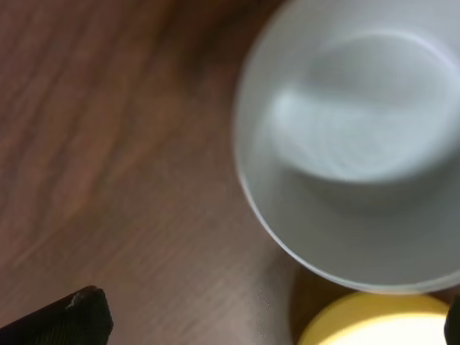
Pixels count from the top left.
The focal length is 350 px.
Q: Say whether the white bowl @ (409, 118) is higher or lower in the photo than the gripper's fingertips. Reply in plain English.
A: The white bowl @ (409, 118) is higher in the photo.
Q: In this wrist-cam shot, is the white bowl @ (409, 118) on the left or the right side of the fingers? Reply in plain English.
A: From what I can see, right.
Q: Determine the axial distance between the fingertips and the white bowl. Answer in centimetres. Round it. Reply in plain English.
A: About 9 cm along the axis.
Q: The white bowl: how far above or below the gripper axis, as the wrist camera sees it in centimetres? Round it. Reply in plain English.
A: You need 3 cm up.
